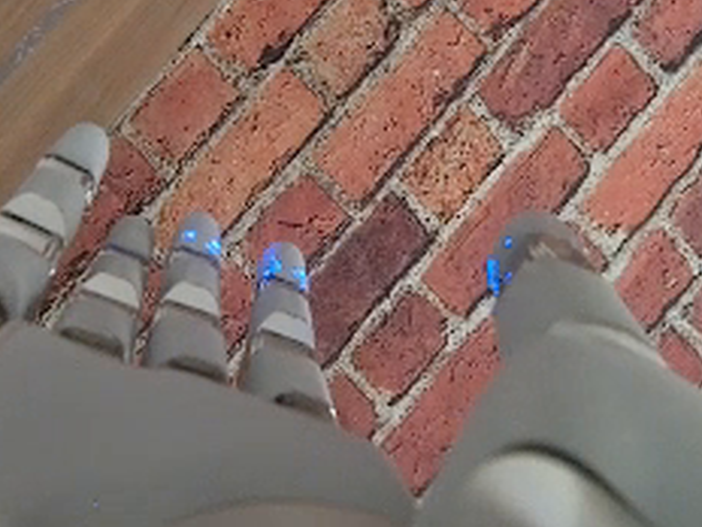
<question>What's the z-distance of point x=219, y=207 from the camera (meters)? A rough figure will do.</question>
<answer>0.58 m.</answer>
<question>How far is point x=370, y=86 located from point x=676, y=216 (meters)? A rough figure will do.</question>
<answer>0.31 m.</answer>
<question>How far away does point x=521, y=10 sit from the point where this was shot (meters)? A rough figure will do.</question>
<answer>0.63 m.</answer>
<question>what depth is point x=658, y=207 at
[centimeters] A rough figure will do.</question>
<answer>66 cm.</answer>
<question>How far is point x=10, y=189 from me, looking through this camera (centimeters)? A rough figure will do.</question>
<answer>44 cm.</answer>
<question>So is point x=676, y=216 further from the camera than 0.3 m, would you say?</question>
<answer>Yes.</answer>
